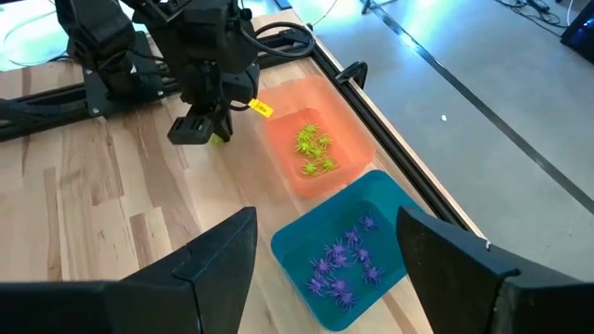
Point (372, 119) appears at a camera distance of 54 cm.
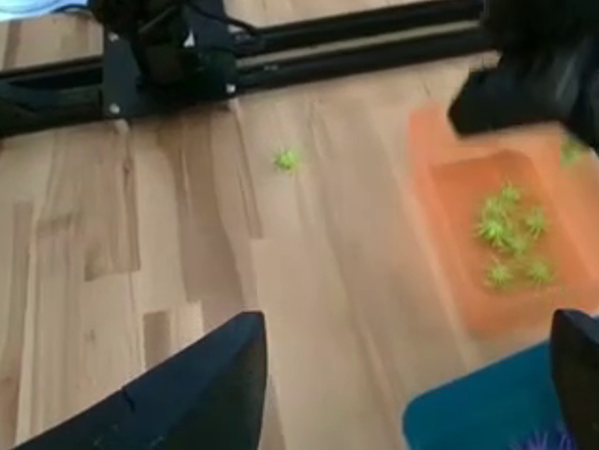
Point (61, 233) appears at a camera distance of 53 cm.
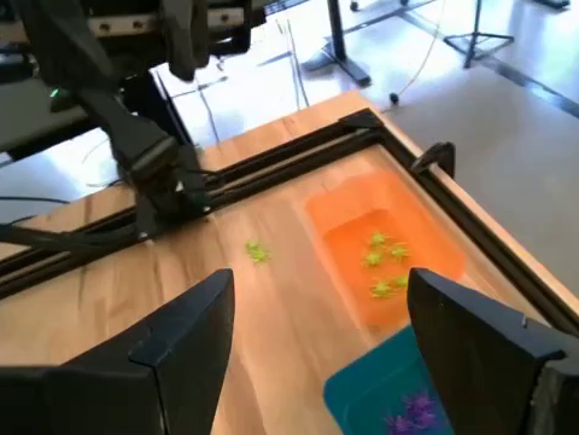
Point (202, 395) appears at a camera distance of 8 cm.
